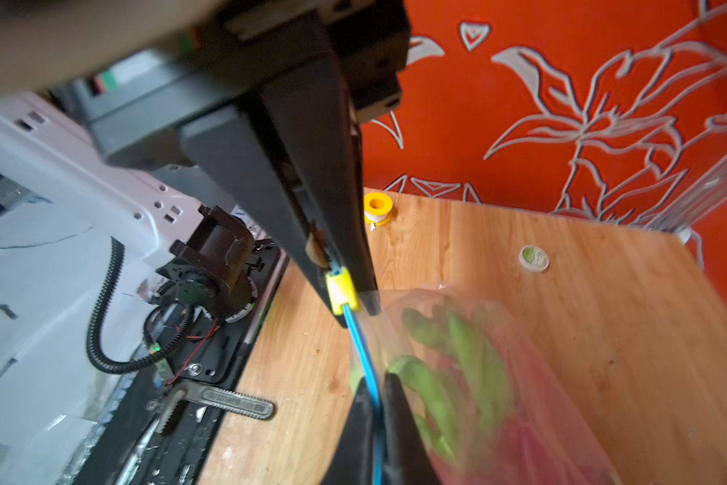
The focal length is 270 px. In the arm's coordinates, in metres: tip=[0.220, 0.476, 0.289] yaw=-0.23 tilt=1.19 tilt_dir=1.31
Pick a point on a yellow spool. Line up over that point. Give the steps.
Yellow spool: at (378, 204)
Going straight down, the gripper lands at: (362, 462)
Offset right in the image ≈ 0.011 m
Offset up in the image ≈ 0.361 m
Image right, in the arm's axes = (cos(yaw), sin(yaw)) = (cos(-0.23), sin(-0.23)) = (0.974, -0.228)
Image up, in the arm's axes = (-sin(yaw), cos(yaw)) = (0.228, 0.974)
Move = offset right × image right + offset up × image up = 0.011 × (0.974, -0.228) + 0.361 × (0.228, 0.974) = (0.093, 0.349) m
Goal = tip + move = (0.220, 0.476) + (0.093, 0.349) = (0.313, 0.825) m
Distance to move = √(0.093² + 0.349²) = 0.361 m
Lined up before moving (within 0.02 m)? 0.361 ≥ 0.02, so no
